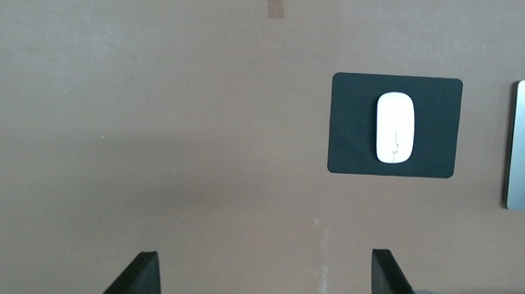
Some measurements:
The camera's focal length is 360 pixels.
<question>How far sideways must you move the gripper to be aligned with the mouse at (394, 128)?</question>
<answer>About 17.4 cm to the right.</answer>
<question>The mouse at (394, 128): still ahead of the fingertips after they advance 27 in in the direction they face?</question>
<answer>Nope.</answer>
